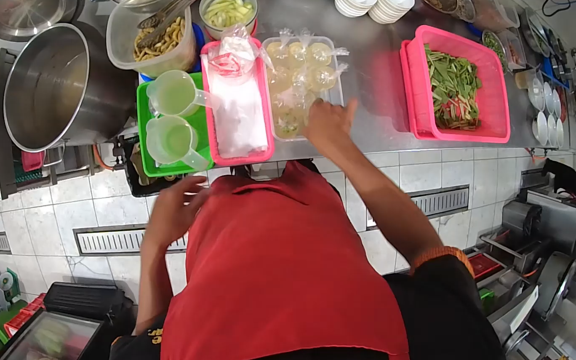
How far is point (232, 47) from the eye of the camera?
0.445m

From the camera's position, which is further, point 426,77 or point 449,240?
point 449,240

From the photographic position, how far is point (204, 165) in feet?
1.719

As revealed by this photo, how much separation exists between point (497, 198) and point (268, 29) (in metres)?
2.616

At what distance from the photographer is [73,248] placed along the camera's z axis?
1.381 meters

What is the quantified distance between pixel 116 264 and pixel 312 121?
5.718 feet

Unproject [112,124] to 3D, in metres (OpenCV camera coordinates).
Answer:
(-0.654, -0.224, 0.797)

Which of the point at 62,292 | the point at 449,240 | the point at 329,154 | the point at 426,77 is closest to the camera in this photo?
the point at 329,154

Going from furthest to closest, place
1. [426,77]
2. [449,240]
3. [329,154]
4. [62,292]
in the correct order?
[449,240]
[62,292]
[426,77]
[329,154]

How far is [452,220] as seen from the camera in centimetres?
183.4

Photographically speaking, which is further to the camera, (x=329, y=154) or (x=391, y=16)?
(x=391, y=16)

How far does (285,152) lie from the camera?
29.24 inches

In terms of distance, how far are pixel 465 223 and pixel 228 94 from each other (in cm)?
222.3

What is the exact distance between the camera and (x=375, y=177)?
41.7 cm

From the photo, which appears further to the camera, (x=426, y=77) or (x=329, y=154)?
(x=426, y=77)

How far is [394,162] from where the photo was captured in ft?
5.465

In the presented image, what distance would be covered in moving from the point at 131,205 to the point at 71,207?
55.2 centimetres

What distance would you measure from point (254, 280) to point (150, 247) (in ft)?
0.631

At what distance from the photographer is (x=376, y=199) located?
16.29 inches

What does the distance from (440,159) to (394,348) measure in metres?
1.935

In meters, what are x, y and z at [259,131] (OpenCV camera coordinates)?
(-0.066, -0.114, 0.595)

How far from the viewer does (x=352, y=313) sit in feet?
0.626

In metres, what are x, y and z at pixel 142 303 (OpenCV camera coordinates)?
(-0.233, 0.203, 0.340)
